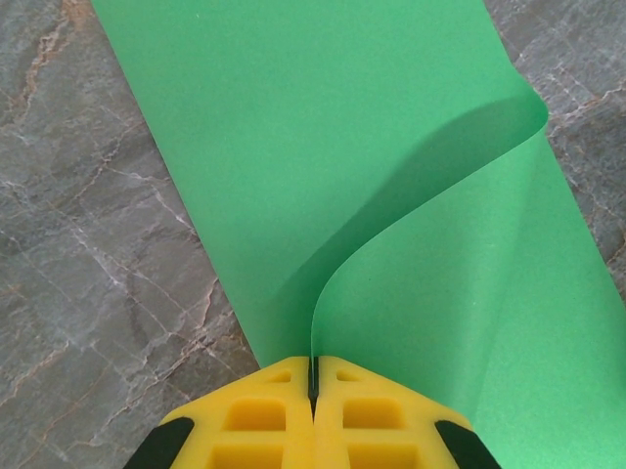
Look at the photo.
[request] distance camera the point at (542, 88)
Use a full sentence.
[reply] The point at (542, 88) lies at roughly 10.3 centimetres from the camera.
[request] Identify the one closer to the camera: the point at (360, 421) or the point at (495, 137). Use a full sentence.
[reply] Checking the point at (360, 421) against the point at (495, 137), the one with less depth is the point at (360, 421).
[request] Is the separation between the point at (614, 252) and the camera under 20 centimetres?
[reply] yep
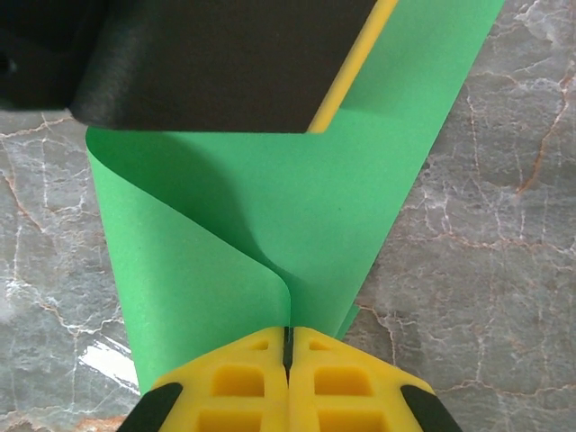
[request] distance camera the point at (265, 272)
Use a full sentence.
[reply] The point at (265, 272) lies at roughly 10.0 centimetres from the camera.
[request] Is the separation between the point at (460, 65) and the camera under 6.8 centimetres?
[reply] nope
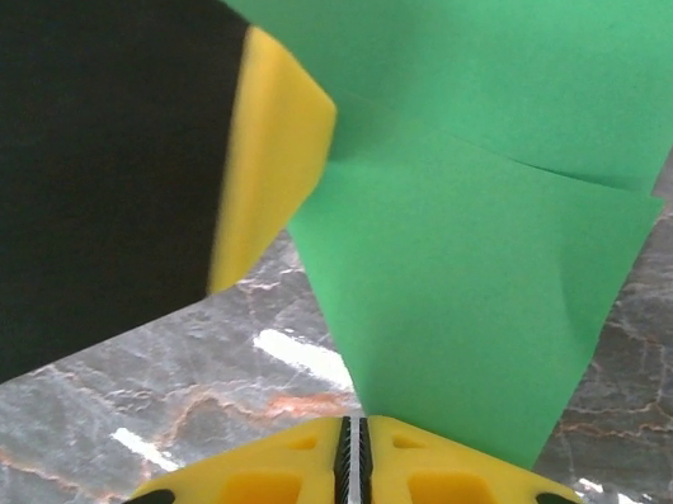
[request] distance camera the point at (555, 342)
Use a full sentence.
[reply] The point at (555, 342) lies at roughly 8.8 centimetres from the camera.
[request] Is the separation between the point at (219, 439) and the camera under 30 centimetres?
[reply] yep
